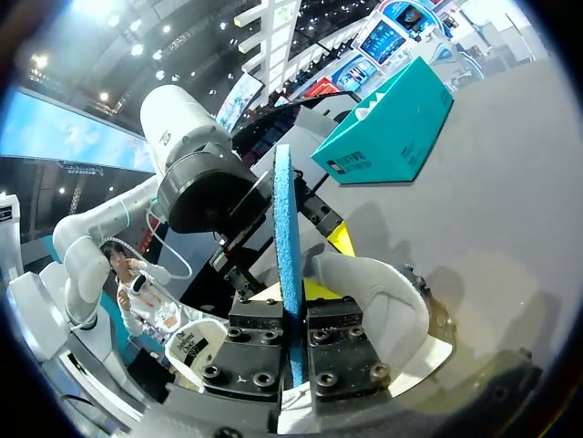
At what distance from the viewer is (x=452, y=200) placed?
0.188 metres

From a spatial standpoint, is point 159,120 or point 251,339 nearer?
point 251,339

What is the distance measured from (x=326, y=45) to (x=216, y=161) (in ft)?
28.814

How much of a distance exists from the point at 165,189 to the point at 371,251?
0.902ft

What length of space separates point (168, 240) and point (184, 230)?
2.803 metres

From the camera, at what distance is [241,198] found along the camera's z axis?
6.87 inches

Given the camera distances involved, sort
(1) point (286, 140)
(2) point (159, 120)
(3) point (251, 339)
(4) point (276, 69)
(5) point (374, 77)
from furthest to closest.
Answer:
(4) point (276, 69)
(5) point (374, 77)
(1) point (286, 140)
(2) point (159, 120)
(3) point (251, 339)

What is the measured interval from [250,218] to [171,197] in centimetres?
8.2

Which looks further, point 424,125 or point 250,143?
point 250,143

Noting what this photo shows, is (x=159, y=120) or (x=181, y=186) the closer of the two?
(x=181, y=186)

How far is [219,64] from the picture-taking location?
15.255 ft

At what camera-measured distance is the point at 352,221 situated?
0.398 metres

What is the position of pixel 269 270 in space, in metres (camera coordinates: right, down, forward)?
(-0.092, 0.208, 0.643)

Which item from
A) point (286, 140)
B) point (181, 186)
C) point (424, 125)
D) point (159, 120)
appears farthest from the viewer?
point (286, 140)

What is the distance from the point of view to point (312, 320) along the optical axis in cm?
7.2

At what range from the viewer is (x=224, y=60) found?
4642 mm

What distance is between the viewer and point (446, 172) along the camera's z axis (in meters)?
0.224

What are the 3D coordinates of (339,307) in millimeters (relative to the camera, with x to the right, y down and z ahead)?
(20, 44, 78)

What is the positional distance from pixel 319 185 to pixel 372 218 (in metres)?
2.326

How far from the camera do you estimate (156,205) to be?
0.552 metres

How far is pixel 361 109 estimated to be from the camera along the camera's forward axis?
1.781 ft

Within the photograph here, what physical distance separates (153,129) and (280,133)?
8.683 ft

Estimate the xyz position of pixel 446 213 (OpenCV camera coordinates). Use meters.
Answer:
(0.186, 0.005, 0.185)
